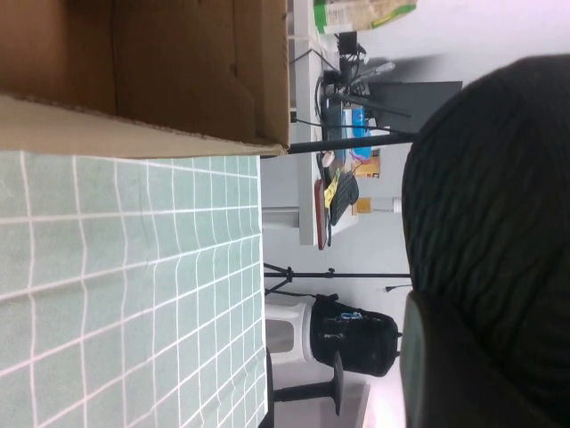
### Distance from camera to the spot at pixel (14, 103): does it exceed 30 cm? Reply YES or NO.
NO

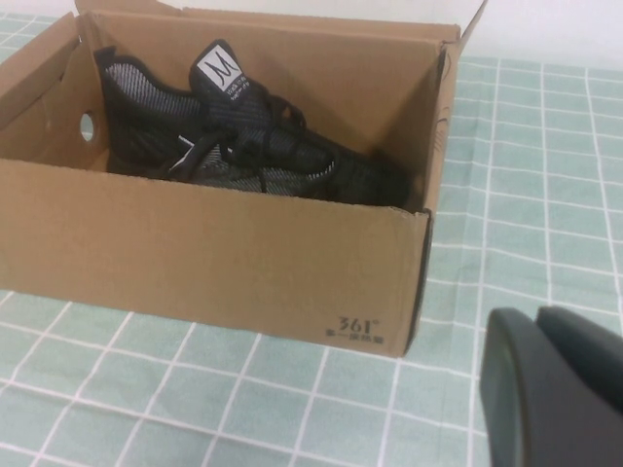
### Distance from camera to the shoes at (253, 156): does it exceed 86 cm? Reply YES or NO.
NO

